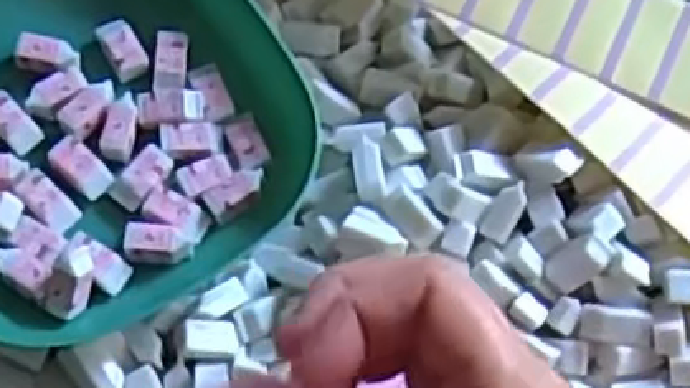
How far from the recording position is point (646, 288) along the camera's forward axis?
1.226ft

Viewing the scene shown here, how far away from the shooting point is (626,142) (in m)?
0.378

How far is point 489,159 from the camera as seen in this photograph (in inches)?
15.17

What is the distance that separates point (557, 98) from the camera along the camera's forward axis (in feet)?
1.247

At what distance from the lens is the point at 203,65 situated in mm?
387

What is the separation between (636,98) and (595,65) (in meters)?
0.017

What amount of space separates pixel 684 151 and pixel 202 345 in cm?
16.9

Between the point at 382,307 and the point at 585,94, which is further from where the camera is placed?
the point at 585,94

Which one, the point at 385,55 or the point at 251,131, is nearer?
the point at 251,131

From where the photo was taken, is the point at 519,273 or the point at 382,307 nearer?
the point at 382,307

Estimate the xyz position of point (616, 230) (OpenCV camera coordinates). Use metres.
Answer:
(0.086, 0.011, 0.370)

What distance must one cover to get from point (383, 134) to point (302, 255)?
0.050m

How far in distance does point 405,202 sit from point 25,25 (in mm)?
142

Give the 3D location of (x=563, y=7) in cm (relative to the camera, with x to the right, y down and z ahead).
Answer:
(7.5, -6.4, 39.1)

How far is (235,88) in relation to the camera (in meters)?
0.382

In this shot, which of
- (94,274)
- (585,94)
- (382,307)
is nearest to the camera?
(382,307)

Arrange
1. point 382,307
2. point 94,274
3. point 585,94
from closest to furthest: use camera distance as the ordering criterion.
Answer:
point 382,307
point 94,274
point 585,94

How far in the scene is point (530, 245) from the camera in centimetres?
37.6

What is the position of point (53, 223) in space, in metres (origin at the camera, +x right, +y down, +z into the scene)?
(-0.092, 0.009, 0.353)

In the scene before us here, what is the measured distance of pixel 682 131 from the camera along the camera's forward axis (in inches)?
15.04

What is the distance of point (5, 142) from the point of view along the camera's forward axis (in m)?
0.360

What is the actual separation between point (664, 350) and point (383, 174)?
0.342 ft

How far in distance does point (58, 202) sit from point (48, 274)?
0.026 metres
